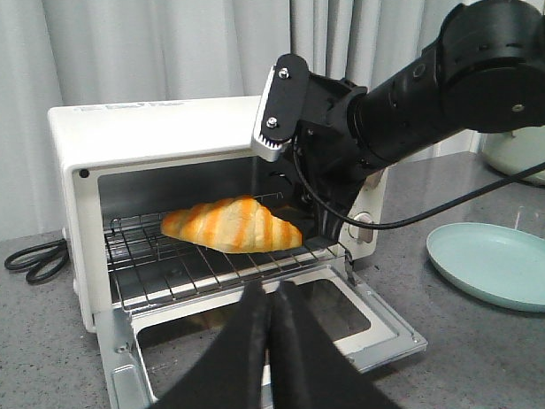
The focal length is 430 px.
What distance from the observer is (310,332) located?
8.6 cm

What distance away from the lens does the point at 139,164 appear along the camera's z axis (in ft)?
1.268

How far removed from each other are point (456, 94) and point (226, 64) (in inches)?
19.31

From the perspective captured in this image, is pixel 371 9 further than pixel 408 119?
Yes

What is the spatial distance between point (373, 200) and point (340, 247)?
0.070 metres

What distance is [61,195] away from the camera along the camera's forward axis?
1.361 ft

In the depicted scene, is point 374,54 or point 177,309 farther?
point 374,54

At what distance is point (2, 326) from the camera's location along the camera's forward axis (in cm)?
47.2

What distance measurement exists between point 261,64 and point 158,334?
47.2 centimetres

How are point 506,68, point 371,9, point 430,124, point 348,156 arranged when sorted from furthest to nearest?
point 371,9
point 348,156
point 430,124
point 506,68

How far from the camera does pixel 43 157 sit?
59.8cm

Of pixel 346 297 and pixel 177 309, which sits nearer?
pixel 177 309

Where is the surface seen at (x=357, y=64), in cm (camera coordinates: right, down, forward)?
(16.3, -26.8, 82.7)

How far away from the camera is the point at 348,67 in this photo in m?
0.838

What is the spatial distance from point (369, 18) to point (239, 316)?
0.810 m

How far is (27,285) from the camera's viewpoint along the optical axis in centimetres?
53.6

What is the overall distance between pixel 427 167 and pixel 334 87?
2.362 feet

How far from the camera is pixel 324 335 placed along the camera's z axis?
86 mm

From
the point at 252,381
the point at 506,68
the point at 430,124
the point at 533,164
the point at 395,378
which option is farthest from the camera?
the point at 533,164

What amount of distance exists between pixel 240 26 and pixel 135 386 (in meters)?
0.541

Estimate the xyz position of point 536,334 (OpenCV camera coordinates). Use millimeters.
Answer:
(297, 145, 501)

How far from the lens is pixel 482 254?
2.098ft

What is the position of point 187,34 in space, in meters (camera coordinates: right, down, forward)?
(-0.127, -0.253, 0.641)
